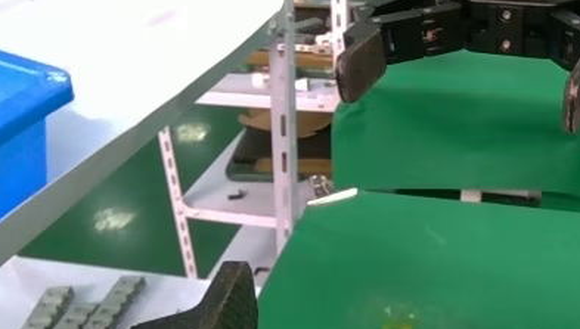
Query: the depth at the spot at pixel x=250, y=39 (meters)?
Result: 0.66
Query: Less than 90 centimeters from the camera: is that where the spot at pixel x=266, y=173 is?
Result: No.
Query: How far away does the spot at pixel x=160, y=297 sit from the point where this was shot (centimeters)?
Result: 89
